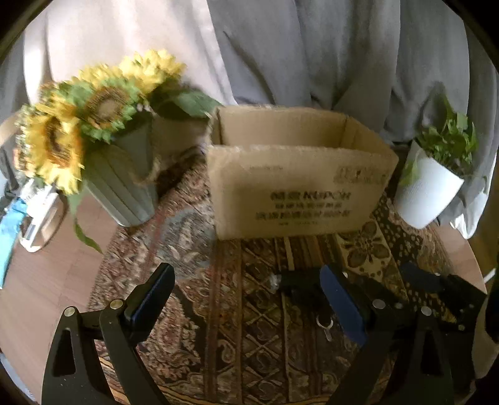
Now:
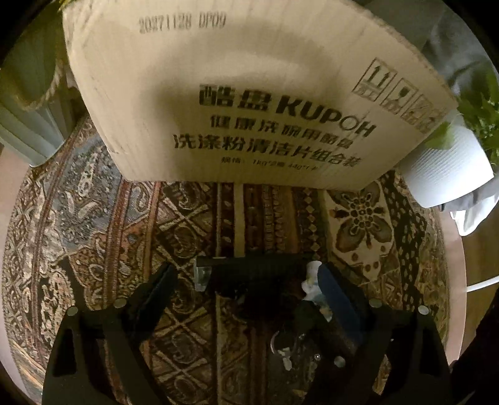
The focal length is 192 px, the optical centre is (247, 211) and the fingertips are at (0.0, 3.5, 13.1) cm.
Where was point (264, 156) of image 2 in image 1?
[299, 219]
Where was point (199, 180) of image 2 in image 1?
[264, 237]
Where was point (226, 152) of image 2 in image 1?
[281, 220]
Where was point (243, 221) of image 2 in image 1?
[291, 256]
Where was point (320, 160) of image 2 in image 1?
[328, 216]
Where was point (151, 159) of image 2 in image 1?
[241, 226]
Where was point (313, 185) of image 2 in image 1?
[328, 231]
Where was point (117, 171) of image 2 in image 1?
[212, 234]
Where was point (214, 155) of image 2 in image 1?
[275, 222]
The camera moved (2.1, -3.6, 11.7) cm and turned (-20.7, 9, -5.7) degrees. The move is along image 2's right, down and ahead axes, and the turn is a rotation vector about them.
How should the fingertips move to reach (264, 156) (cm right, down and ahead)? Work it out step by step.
Match in image 1: (299, 219)
Lens distortion: small
Corrected for the turn = (299, 219) rotated by (20.7, -9, 5.7) degrees = (272, 152)
Parallax in x = 272 − 264 = 8 px, too small to triangulate
Depth by eye ≈ 12.1 cm
Right of the camera = (x − centre x) × depth / focal length = (264 − 247) × 12.1 / 192 = 1.1 cm
Down from the camera = (y − centre y) × depth / focal length = (156 − 211) × 12.1 / 192 = -3.5 cm
Offset = (right, down, depth) − fingertips = (1.1, -3.5, 12.1) − (0.0, 3.5, 13.1) = (1.1, -7.0, -1.0) cm
Between the fingers? no
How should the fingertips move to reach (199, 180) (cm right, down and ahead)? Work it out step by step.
Match in image 1: (264, 237)
Lens distortion: too large to triangulate
Depth by eye ≈ 14.6 cm
Right of the camera ≈ -3.8 cm
Down from the camera ≈ -2.5 cm
Offset = (right, down, depth) − fingertips = (-3.8, -2.5, 14.6) − (0.0, 3.5, 13.1) = (-3.8, -6.0, 1.5) cm
Between the fingers? no
